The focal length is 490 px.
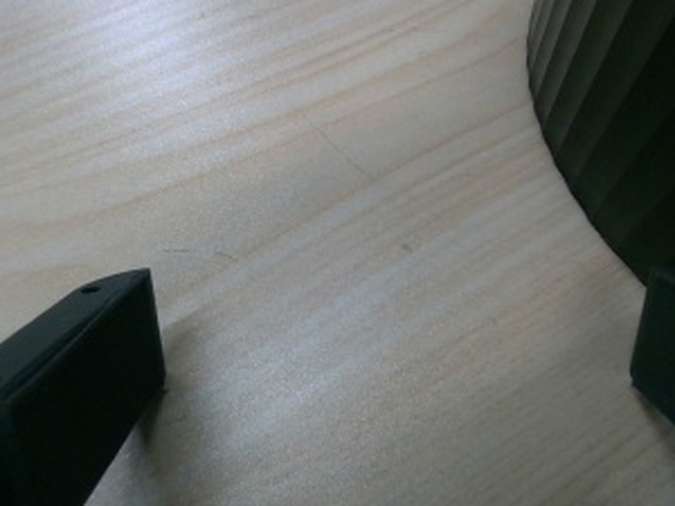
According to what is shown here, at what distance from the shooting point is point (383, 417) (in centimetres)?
9.4

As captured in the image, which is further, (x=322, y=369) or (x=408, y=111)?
(x=408, y=111)

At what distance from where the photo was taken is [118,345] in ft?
0.245

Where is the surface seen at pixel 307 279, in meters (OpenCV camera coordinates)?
(-0.006, 0.006, 0.107)

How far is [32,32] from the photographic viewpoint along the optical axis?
0.147 metres

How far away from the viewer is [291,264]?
109 mm

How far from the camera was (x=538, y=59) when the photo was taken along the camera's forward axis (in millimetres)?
119

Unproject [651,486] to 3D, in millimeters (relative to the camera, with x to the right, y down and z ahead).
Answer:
(57, 43, 86)

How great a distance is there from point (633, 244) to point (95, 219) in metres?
0.120

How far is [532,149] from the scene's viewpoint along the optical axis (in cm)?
12.1

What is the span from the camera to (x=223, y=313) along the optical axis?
4.11 inches

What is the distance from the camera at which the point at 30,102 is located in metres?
0.134

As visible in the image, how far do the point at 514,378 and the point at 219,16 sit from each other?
12.9 centimetres

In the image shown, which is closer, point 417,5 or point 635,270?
point 635,270

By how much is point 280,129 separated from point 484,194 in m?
0.054

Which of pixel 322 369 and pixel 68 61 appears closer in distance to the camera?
pixel 322 369

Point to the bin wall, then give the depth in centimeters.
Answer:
(671, 95), 7.6 centimeters
